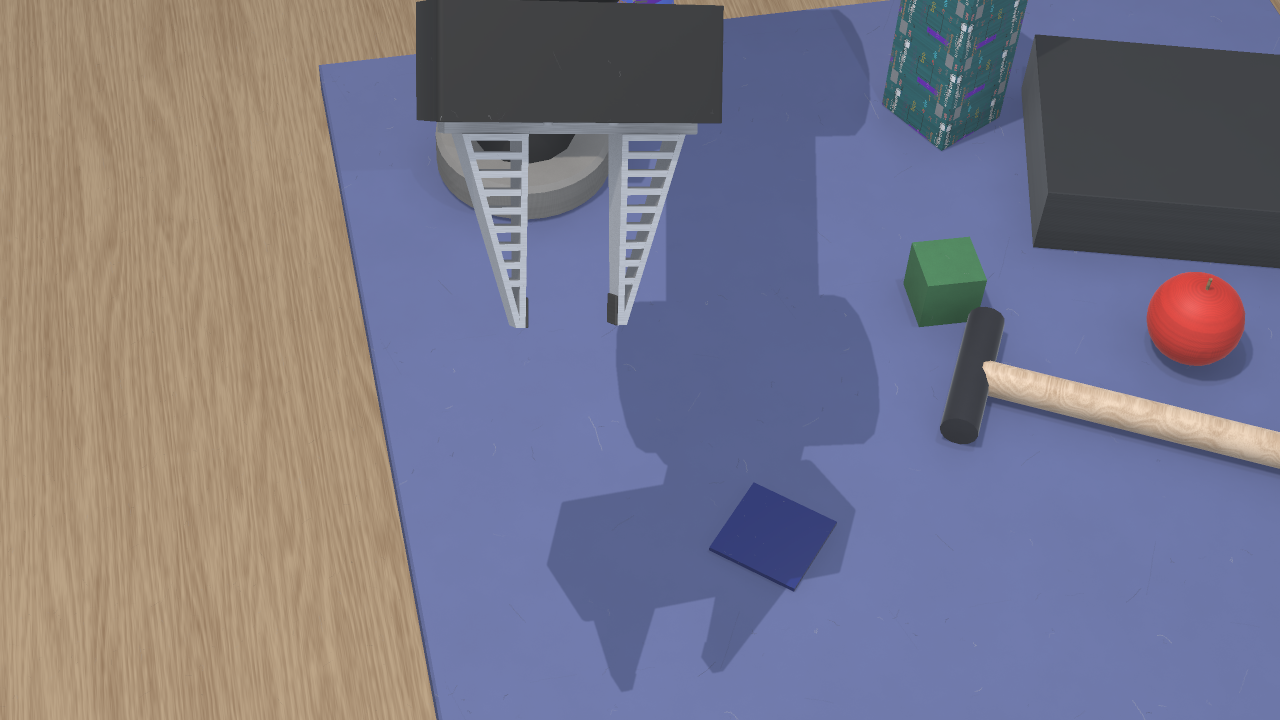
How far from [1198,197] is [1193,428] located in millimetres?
197

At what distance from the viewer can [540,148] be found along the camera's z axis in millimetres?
1496

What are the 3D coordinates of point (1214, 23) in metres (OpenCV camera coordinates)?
(0.493, -0.289, 1.705)

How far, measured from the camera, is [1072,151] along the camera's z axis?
150.4 cm

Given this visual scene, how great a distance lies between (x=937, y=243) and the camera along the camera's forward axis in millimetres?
1455

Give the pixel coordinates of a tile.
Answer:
(773,536)

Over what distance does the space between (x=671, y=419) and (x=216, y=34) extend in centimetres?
153.4

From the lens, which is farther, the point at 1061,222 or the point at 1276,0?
the point at 1276,0

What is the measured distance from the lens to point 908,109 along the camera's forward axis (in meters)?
1.592

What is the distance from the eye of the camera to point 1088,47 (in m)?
1.584

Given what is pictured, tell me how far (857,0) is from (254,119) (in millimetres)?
866

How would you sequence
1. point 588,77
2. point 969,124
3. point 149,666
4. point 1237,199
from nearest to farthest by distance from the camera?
point 588,77 < point 1237,199 < point 969,124 < point 149,666

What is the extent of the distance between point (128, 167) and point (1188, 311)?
5.108ft

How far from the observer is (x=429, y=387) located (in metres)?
1.402

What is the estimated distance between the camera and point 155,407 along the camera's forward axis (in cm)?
228.8

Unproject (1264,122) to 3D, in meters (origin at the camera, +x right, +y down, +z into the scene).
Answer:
(0.482, -0.183, 1.535)

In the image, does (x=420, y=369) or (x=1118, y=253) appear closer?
(x=420, y=369)

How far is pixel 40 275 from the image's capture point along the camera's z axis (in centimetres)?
241.4
